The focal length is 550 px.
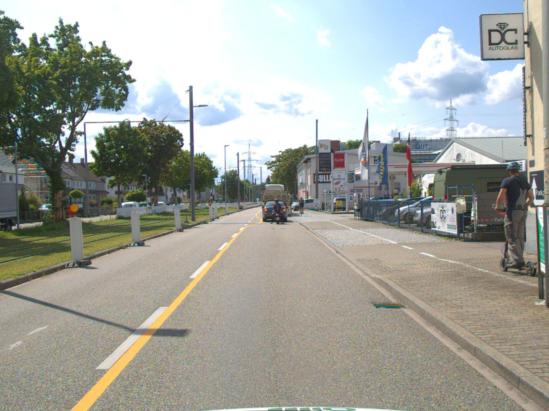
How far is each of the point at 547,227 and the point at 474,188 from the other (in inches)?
629

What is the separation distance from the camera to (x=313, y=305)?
325 inches

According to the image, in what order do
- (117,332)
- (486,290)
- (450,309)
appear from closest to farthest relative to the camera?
1. (117,332)
2. (450,309)
3. (486,290)

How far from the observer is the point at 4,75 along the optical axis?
24.1 meters

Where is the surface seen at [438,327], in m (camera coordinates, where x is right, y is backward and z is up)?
(2.07, -6.97, -1.47)

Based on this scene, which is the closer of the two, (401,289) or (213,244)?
(401,289)

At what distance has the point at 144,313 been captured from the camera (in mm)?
7579

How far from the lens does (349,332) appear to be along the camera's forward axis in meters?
6.63

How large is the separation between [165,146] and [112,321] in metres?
66.5

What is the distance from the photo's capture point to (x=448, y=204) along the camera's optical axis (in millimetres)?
19447

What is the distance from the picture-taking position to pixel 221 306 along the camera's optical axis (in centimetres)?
816

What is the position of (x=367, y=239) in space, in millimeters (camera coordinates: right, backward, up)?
(3413, -20351, -1180)

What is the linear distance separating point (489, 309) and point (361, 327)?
1.78 m

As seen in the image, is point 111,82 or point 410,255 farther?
point 111,82

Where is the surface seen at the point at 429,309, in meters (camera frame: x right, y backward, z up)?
(2.12, -7.58, -1.36)

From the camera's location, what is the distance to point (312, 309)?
7.95 metres

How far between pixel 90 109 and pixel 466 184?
28616mm

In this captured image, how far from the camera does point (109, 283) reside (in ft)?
35.4

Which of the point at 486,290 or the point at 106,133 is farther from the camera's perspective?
the point at 106,133

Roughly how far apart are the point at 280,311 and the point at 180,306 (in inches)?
59.4

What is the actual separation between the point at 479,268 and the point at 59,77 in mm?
31934

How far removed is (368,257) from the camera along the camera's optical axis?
48.4 ft

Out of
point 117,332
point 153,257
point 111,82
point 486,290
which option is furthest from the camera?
point 111,82
